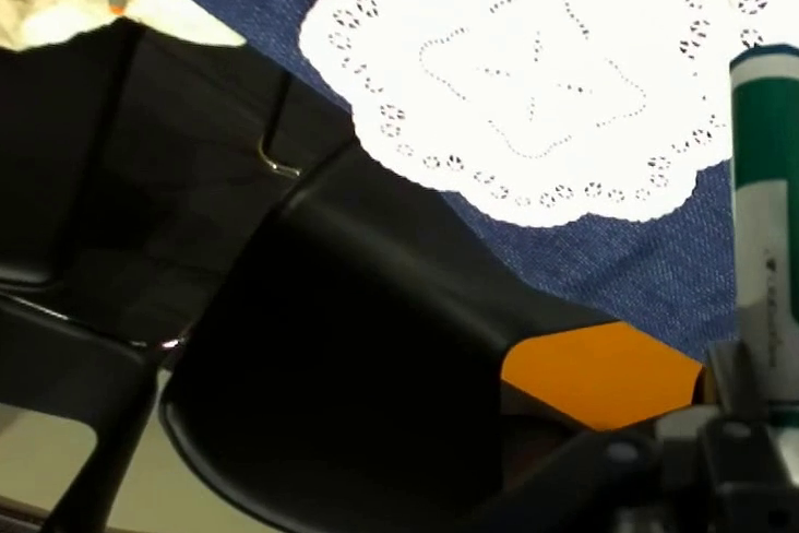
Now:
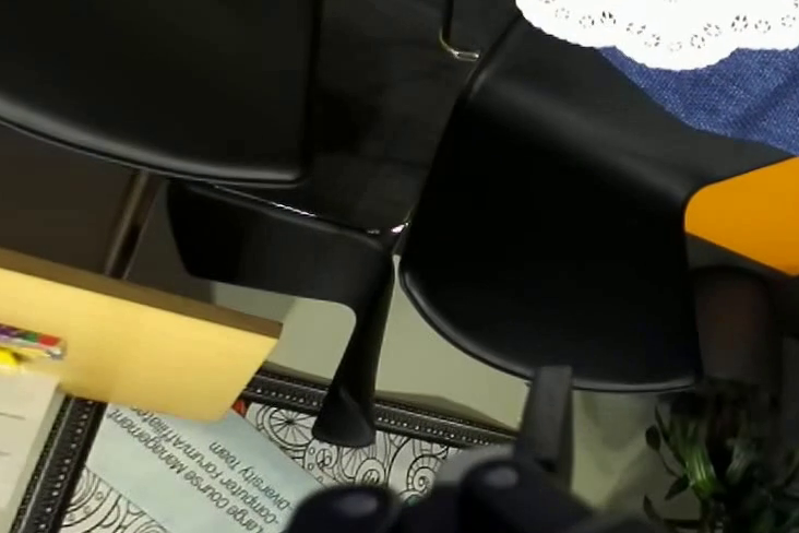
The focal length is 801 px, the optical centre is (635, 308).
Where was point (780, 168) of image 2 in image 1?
[608, 330]
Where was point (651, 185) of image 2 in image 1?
[469, 329]
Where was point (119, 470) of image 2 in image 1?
out of view
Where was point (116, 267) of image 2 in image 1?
out of view
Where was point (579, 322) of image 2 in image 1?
[371, 473]
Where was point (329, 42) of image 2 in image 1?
[127, 130]
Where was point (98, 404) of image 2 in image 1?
out of view
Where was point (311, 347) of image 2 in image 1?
[30, 471]
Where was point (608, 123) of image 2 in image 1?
[434, 263]
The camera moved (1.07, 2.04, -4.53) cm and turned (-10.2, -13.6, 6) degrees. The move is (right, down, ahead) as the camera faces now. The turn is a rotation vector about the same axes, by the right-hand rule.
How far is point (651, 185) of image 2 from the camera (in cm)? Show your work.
Match in image 1: (469, 329)
Lens distortion: small
Corrected for the turn = (469, 329) rotated by (10.2, 13.6, -6) degrees = (657, 193)
Shift in y = 193 - 185 = 8 px, too small to triangulate
Depth by eye: about 120.8 cm
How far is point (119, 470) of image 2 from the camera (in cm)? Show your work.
Match in image 1: out of view, so can't triangulate
Depth by eye: about 151.3 cm
